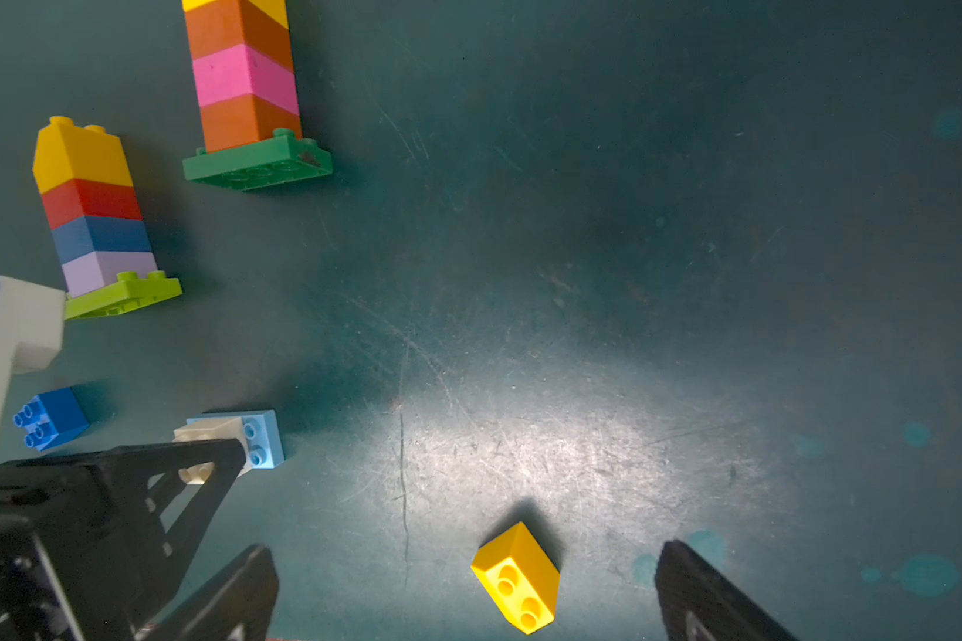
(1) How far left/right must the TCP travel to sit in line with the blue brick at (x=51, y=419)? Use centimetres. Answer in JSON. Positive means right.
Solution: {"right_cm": -29.4}
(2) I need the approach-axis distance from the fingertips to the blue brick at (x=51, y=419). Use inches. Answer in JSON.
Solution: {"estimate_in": 6.5}
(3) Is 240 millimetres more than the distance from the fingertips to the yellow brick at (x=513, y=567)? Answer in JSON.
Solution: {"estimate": true}
